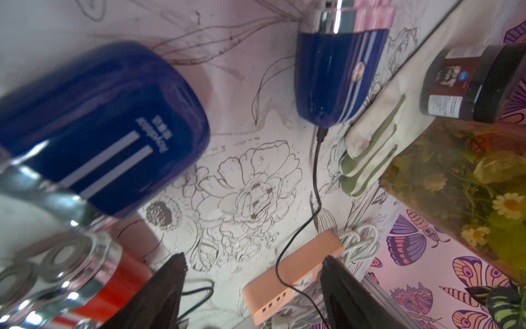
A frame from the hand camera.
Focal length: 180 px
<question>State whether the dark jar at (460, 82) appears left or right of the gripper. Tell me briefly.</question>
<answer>Right, as far as I can tell.</answer>
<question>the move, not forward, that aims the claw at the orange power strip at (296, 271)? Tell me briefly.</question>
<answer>The move is 2.2 inches right and 5.8 inches down.</answer>
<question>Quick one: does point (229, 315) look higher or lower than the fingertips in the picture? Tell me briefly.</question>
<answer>In the picture, point (229, 315) appears lower than the fingertips.</answer>
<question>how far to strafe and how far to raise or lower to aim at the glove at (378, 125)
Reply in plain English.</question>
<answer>5.1 inches right and 1.3 inches up in the gripper's own frame.</answer>
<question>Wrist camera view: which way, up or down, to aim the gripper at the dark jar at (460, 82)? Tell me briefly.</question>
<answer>Up.</answer>
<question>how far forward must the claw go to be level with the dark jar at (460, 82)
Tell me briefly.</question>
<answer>About 5.2 inches along the axis.</answer>
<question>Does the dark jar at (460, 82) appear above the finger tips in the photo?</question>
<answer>Yes.</answer>
